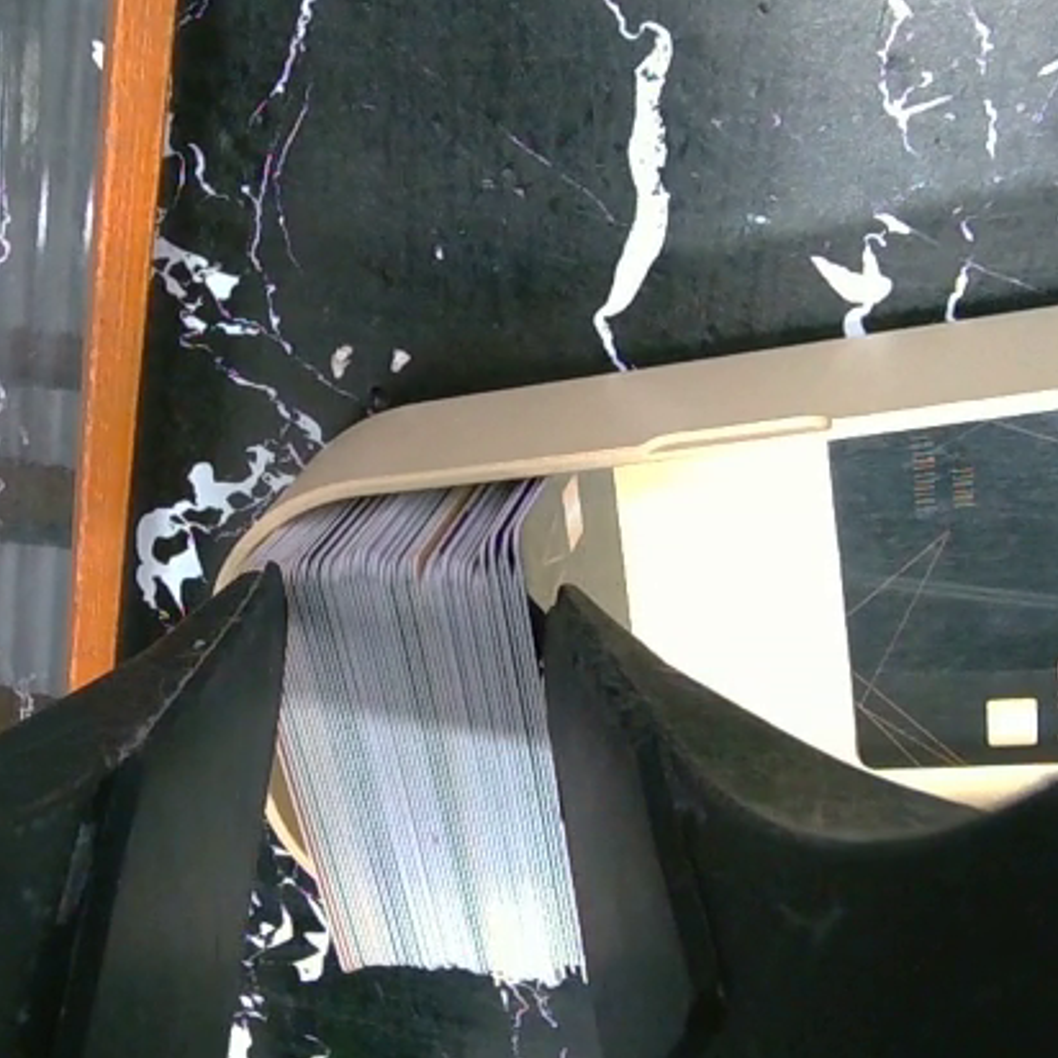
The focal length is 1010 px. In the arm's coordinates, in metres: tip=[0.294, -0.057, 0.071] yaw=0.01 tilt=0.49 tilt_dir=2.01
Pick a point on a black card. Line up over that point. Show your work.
Black card: at (1010, 545)
Spot straight below the gripper: (410, 597)
Offset right in the picture ~ 0.097 m
Offset up in the picture ~ -0.006 m (as if seen from straight overhead; perspective puts the point's pixel above the landing spot)
Picture right, in the arm's axes = (cos(yaw), sin(yaw)) = (cos(0.01), sin(0.01)) = (1.000, 0.010)
Picture up, in the arm's axes = (-sin(yaw), cos(yaw)) = (-0.010, 1.000)
Move = offset right * picture right + offset up * picture up = 0.097 * (1.000, 0.010) + (-0.006) * (-0.010, 1.000) = (0.097, -0.005) m
Target = tip + move = (0.294, -0.057) + (0.097, -0.005) = (0.391, -0.062) m
Length of the move = sqrt(0.097**2 + (-0.005)**2) = 0.097 m
Lined up to begin with (within 0.02 m)? 0.097 >= 0.02, so no
